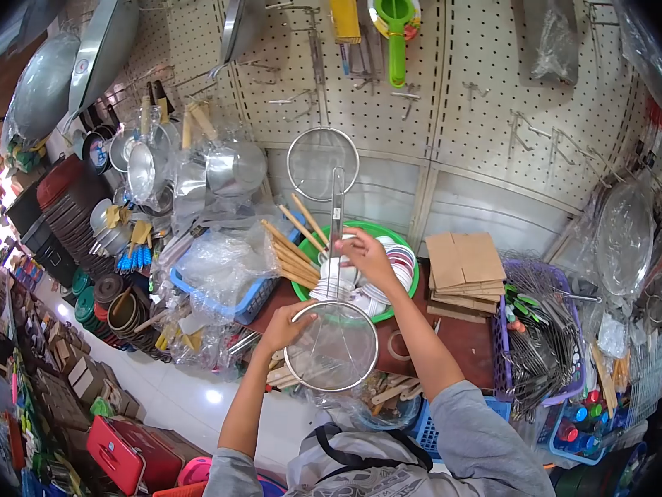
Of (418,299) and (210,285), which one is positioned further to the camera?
(418,299)

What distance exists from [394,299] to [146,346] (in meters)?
1.412

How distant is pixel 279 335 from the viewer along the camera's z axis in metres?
0.454

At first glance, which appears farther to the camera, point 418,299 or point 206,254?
point 418,299

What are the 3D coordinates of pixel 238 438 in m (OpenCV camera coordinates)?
(-0.156, 0.323, 0.322)

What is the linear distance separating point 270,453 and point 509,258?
1758mm

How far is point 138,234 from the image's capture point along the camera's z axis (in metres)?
0.869

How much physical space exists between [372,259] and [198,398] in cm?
159.5

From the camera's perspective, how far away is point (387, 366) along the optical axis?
64.9 centimetres

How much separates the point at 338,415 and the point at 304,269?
1.015m

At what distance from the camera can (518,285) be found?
63.2cm

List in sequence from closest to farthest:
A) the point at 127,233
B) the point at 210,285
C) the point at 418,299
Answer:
1. the point at 210,285
2. the point at 418,299
3. the point at 127,233

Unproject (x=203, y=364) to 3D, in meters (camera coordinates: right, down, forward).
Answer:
(-0.598, 0.549, 1.002)

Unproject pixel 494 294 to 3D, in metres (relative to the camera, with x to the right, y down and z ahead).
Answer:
(0.430, 0.121, 0.562)

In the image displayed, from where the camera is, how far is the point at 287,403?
3.980 feet

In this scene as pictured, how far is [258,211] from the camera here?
82.2 centimetres

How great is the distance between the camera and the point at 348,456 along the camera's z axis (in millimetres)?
340

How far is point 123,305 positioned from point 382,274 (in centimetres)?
131.5

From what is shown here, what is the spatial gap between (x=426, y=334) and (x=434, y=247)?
0.317 metres

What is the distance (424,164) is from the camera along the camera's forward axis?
0.583 m

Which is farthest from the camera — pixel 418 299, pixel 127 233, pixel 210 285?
pixel 127 233

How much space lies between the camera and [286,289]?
2.630 ft
